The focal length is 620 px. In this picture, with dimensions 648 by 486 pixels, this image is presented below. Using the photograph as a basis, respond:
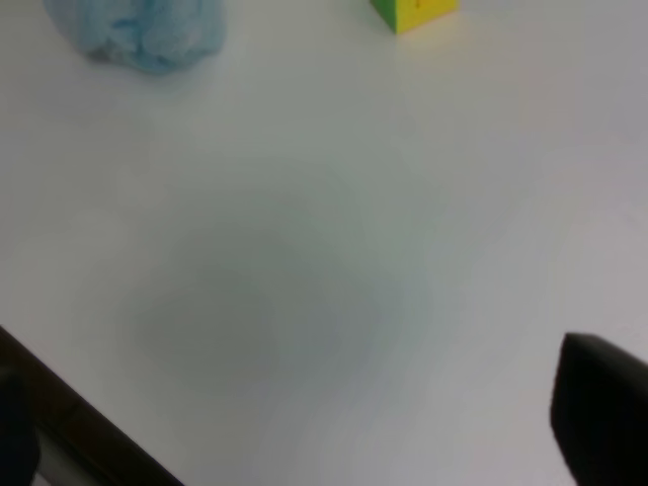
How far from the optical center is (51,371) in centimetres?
35.6

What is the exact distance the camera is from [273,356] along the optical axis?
1.184 ft

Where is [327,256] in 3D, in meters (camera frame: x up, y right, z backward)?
(0.000, -0.002, -0.386)

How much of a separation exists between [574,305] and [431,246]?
9.0 centimetres

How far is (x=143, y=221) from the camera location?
1.303 ft

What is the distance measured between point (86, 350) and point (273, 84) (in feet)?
0.714

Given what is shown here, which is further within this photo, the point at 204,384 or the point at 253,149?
the point at 253,149

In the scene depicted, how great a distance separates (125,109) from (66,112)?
40 millimetres

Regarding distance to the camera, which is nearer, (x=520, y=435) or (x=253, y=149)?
(x=520, y=435)

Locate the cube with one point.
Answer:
(416, 11)

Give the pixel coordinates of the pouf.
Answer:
(137, 30)

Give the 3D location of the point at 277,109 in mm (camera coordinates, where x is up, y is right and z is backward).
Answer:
(102, -36, -432)

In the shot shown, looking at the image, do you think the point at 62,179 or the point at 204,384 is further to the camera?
the point at 62,179

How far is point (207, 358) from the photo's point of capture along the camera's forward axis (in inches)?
14.22

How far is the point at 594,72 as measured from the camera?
1.447 feet

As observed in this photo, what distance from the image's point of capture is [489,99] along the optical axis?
0.432m

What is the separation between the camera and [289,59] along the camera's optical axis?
45.0 cm

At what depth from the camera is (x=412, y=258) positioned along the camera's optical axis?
0.385m

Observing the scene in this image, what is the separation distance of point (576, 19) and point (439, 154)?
0.516 feet
